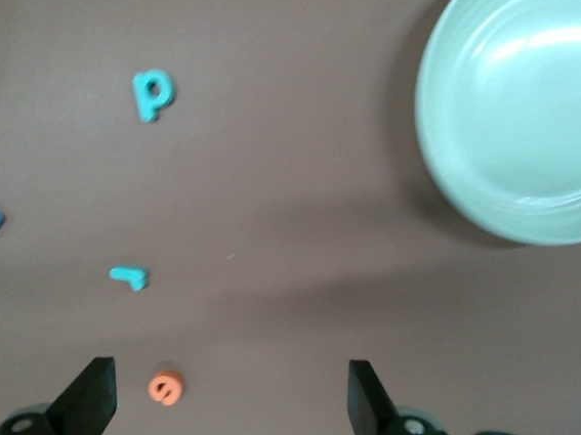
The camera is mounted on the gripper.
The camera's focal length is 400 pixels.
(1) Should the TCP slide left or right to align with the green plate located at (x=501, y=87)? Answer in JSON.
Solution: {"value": "right"}
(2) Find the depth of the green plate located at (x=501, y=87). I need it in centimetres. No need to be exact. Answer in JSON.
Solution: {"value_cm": 27}
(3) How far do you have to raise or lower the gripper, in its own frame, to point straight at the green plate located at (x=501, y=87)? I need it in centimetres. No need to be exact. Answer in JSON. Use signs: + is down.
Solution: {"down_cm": -14}
